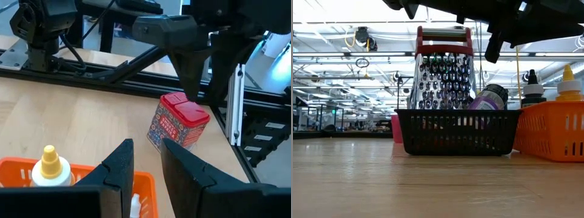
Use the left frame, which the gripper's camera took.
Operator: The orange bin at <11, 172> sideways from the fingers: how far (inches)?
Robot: Maybe 4.9 in left.
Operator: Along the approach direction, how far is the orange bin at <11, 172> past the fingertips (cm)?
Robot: I'd say 6.1 cm.
